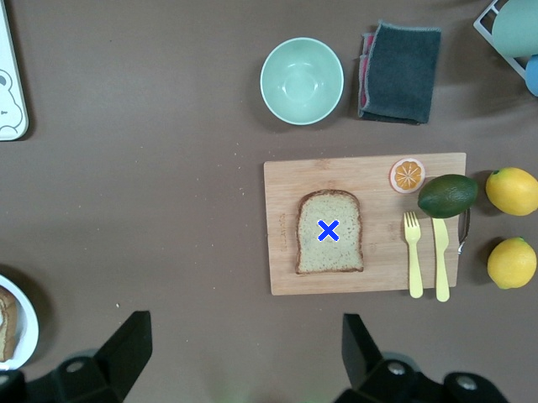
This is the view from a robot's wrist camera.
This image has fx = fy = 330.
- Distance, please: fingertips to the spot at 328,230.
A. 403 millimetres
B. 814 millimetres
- A.
